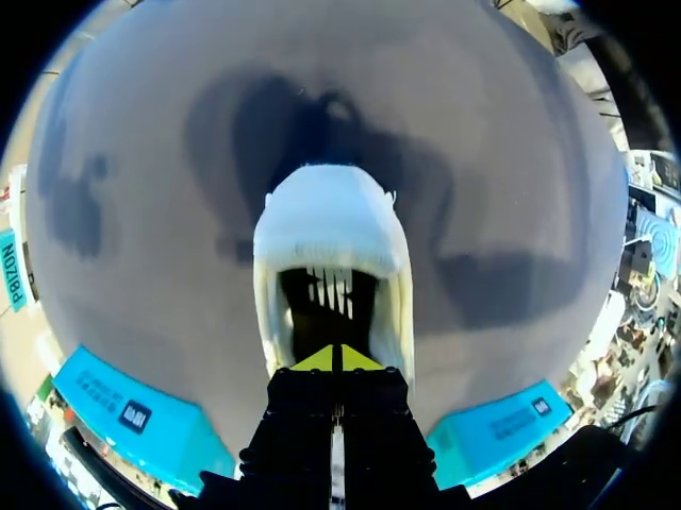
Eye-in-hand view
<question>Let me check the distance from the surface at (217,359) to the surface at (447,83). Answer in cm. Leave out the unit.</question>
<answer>36.2</answer>
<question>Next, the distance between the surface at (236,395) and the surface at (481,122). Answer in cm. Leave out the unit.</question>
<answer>41.1</answer>
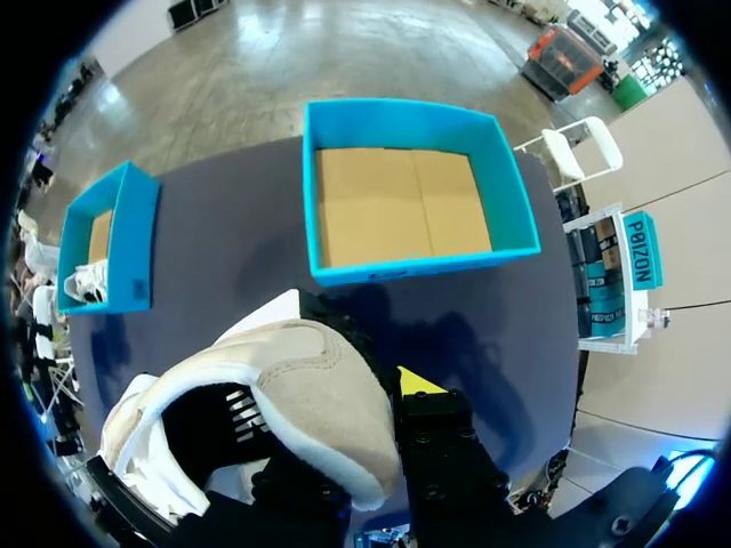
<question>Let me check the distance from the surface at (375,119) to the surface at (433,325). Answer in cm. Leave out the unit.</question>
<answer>40.8</answer>
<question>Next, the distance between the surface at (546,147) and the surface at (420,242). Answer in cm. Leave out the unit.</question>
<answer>230.2</answer>
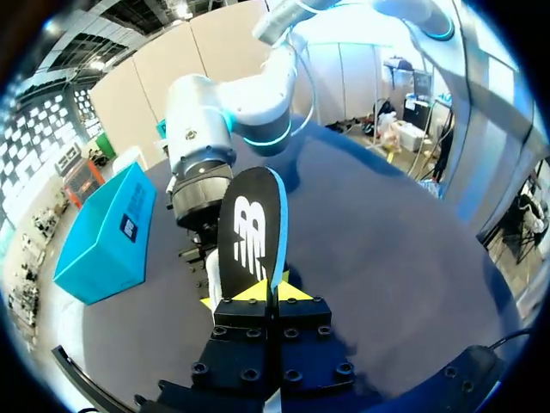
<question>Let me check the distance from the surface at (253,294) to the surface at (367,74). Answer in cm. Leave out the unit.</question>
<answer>288.2</answer>
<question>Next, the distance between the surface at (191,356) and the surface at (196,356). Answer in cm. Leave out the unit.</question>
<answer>0.9</answer>
